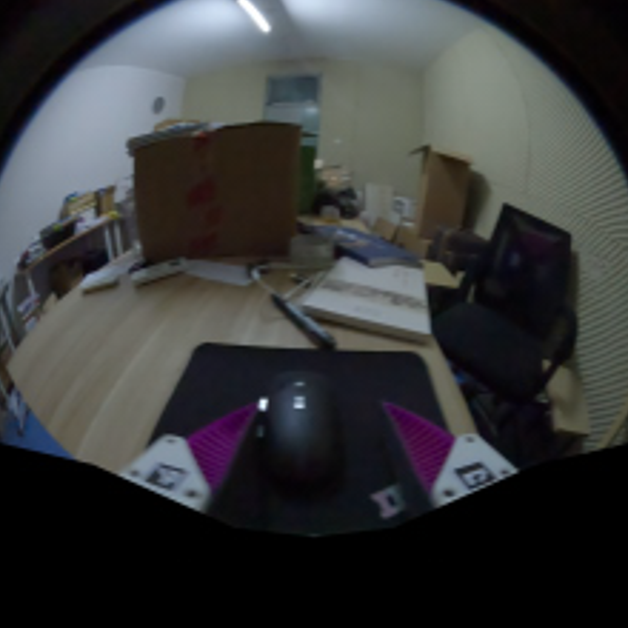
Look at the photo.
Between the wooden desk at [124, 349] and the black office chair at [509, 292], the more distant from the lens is the black office chair.
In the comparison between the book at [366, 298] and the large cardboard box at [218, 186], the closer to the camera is the book.
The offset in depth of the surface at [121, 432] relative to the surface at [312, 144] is -281 centimetres.
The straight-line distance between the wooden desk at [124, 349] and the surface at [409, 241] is 224 centimetres.
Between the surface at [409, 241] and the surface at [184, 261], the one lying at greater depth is the surface at [409, 241].
